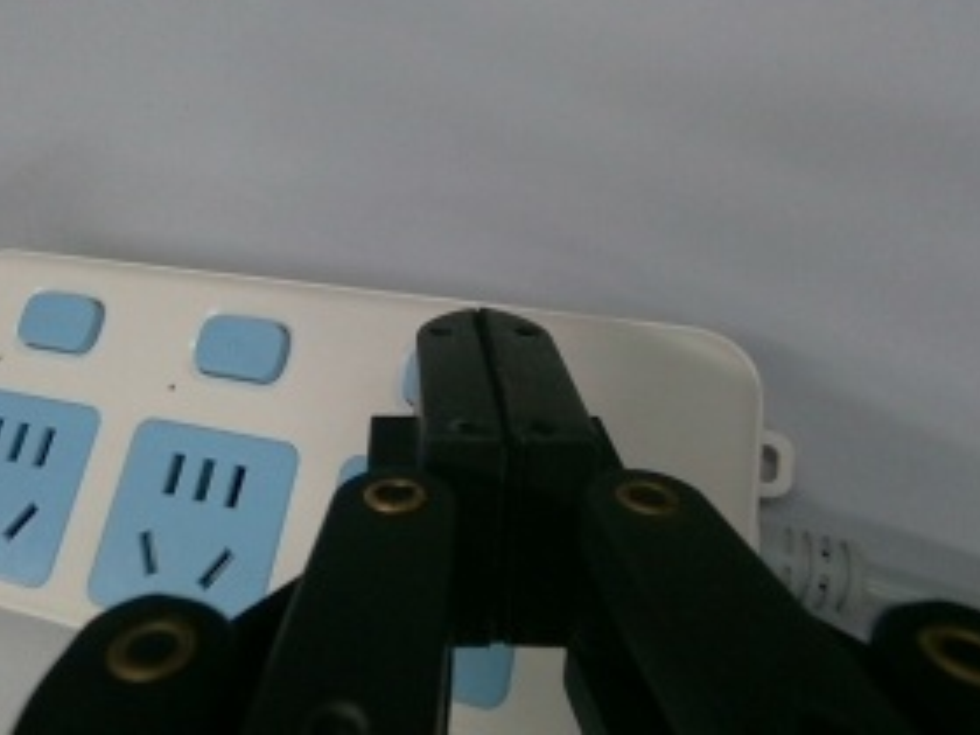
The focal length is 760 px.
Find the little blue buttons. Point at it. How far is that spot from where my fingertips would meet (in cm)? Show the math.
Where the fingertips would meet: pixel (458, 359), depth ≈ 11.2 cm
Little blue buttons: pixel (243, 348), depth ≈ 14.3 cm
Forward = object depth - fingertip depth = 14.3 - 11.2 = 3.1 cm
Right of the fingertips ≈ -3.8 cm
Down from the fingertips ≈ 0.0 cm
Distance = √(forward² + right² + down²) = √(3.1² + (-3.8)² + 0.0²) = 4.9 cm
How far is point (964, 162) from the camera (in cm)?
15.2
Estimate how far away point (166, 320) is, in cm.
15.0
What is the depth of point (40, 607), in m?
0.136
